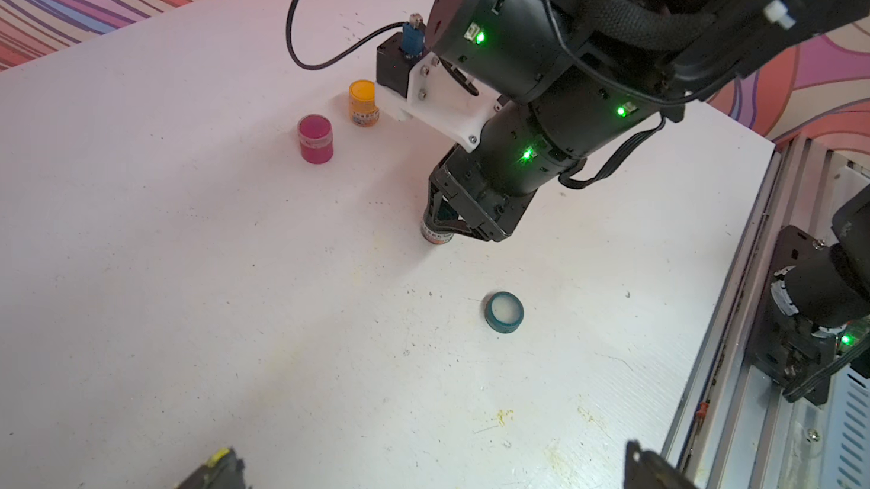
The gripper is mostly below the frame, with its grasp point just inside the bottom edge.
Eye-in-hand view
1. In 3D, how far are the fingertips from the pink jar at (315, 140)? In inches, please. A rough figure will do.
Distance is 14 inches.
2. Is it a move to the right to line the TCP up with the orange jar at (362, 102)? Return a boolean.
False
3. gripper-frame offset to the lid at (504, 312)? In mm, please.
Move 66 millimeters right, 122 millimeters down and 229 millimeters forward.
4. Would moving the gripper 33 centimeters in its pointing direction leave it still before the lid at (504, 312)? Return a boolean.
False
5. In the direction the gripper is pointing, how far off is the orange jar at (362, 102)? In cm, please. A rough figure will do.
About 38 centimeters along the axis.
